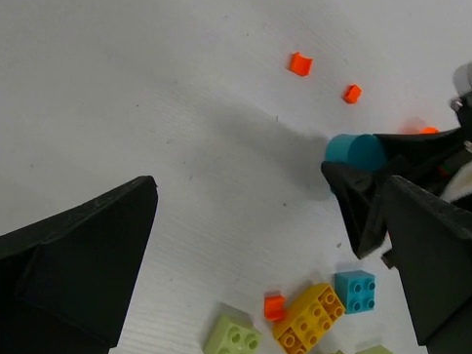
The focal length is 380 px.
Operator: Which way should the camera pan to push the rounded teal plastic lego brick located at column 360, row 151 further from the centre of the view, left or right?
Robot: left
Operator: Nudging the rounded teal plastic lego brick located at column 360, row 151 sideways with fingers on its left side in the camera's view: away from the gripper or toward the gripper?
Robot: away from the gripper
